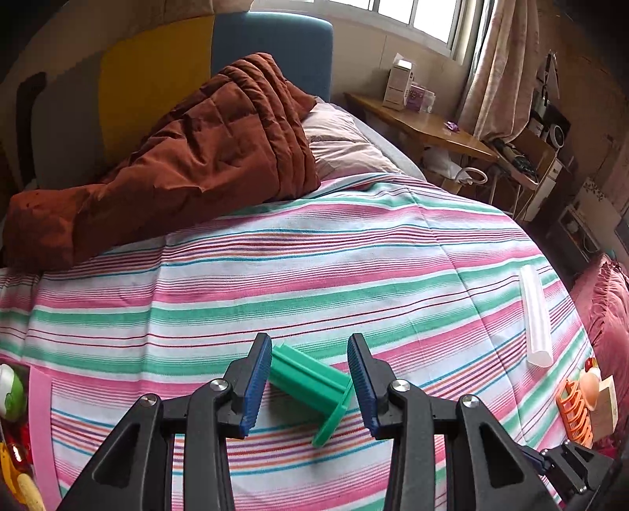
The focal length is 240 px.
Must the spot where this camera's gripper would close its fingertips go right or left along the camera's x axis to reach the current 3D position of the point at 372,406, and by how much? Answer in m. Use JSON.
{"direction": "right", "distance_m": 0.021}

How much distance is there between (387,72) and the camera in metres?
0.81

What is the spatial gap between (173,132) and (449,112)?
1.45m

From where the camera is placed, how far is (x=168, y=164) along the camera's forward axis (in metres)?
0.22

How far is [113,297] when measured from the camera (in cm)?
17.9

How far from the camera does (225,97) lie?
26.8 cm

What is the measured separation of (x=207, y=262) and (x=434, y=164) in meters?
0.85

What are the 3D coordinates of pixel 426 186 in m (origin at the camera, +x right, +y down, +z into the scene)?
(0.212, -0.160, 0.380)

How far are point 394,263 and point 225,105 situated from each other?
1.013 feet

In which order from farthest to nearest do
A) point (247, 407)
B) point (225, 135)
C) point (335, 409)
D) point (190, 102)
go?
point (190, 102) → point (225, 135) → point (335, 409) → point (247, 407)

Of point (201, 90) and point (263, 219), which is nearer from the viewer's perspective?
point (263, 219)

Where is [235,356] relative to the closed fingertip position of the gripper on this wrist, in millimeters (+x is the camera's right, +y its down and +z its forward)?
(-55, 27, 40)

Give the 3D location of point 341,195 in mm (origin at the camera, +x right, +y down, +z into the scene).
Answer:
(44, -107, 313)

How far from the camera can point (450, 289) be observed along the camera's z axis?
9.36 inches

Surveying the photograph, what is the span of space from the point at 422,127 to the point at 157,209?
2.538ft

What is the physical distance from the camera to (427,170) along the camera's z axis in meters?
0.75

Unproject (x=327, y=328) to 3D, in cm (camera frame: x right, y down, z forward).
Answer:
(1.5, 4.4, 19.6)

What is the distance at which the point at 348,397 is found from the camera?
0.13 m

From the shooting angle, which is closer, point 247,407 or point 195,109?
point 247,407

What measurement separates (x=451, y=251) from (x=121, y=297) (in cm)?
38.0

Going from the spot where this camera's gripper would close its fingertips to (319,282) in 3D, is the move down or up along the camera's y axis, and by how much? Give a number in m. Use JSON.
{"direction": "up", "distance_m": 0.028}

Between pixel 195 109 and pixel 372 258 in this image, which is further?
pixel 195 109

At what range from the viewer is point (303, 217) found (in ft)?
0.86

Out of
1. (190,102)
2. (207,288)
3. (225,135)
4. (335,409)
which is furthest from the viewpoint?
(190,102)

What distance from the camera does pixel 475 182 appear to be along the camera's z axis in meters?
0.73

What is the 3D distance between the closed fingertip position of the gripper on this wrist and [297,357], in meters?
0.03

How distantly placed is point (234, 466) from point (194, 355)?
90 millimetres
